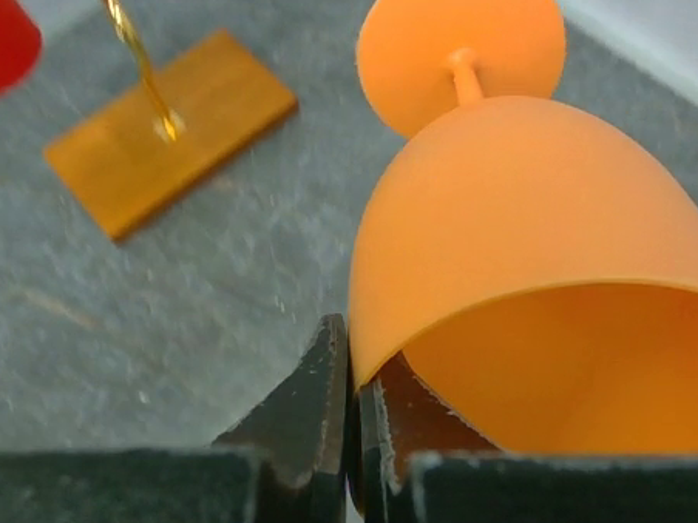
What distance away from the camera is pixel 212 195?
1.995 feet

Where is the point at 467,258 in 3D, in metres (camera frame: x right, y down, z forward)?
(0.018, -0.001, 0.103)

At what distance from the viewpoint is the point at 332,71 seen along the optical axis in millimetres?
655

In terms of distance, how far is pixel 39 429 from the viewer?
53.2 centimetres

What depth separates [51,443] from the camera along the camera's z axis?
527mm

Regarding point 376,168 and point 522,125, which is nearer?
point 522,125

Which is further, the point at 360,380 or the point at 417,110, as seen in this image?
the point at 417,110

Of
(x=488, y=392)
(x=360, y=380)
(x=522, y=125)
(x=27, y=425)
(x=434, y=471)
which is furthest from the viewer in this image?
(x=27, y=425)

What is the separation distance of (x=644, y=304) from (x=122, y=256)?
51.4 cm

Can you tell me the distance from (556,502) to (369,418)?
5.8cm

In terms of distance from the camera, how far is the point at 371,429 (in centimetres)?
8.5

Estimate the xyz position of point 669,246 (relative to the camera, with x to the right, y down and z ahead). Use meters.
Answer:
(0.048, -0.002, 0.099)

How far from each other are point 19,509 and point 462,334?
0.14m

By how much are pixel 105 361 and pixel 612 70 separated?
0.53 metres

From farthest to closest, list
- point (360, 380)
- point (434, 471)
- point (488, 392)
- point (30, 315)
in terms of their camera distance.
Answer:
point (30, 315) → point (488, 392) → point (360, 380) → point (434, 471)

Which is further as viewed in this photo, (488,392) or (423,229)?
(488,392)

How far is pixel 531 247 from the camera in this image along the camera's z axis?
99mm

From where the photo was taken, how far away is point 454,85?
0.24 meters

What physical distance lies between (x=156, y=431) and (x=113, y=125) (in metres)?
0.28

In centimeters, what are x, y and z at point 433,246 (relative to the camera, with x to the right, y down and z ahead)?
(1.4, -0.3, 11.1)

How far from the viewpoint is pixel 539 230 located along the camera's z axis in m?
0.10

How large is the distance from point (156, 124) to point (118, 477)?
623 mm

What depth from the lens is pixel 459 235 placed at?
109 millimetres
